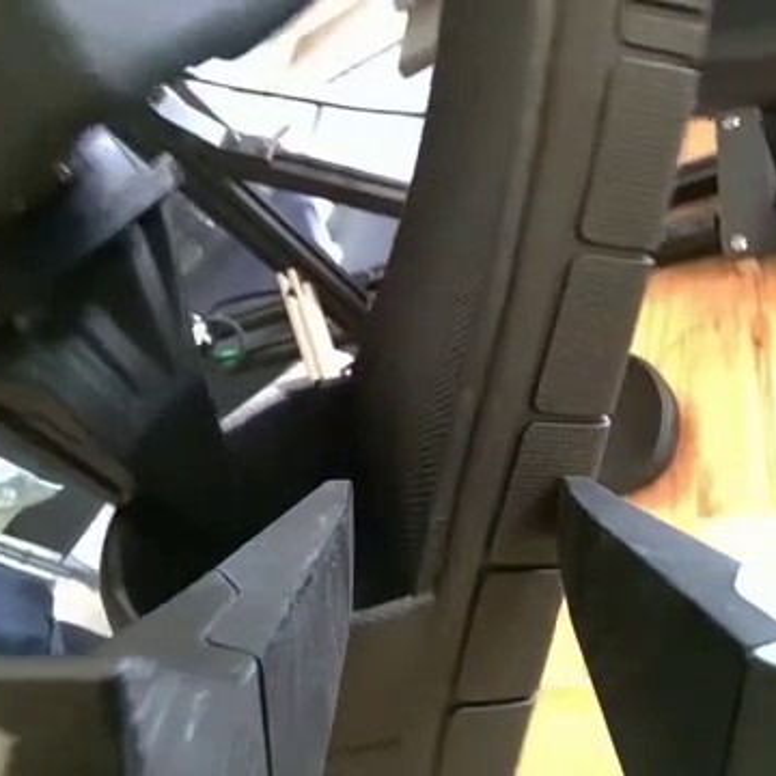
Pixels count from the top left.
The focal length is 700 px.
Prompt: Which way and how far, on each of its three axes, should the hand travel to reach the upright black sole at (527, 302) (centimetres)? Answer in JSON. Count right and up and forward as positive.
Response: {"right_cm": 0.8, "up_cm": 3.2, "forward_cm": 0.0}

